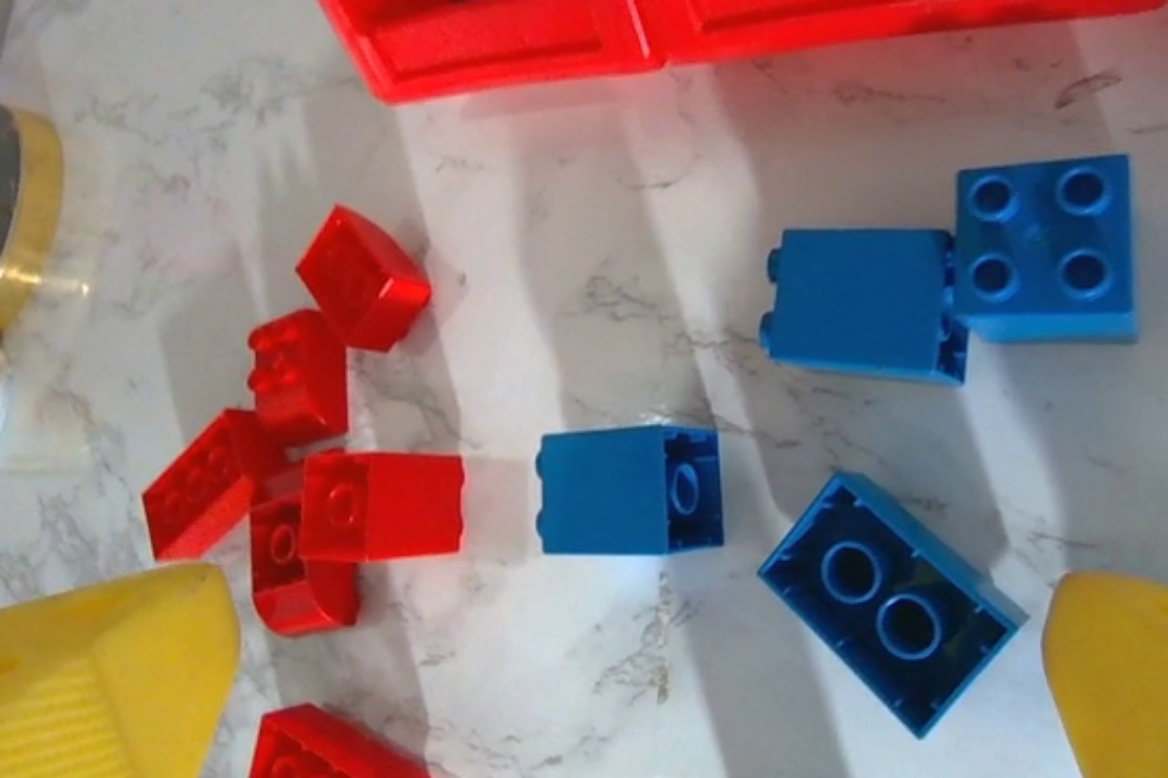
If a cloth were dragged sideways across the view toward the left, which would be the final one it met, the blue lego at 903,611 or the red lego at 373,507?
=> The red lego
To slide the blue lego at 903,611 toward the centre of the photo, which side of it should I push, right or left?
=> Right
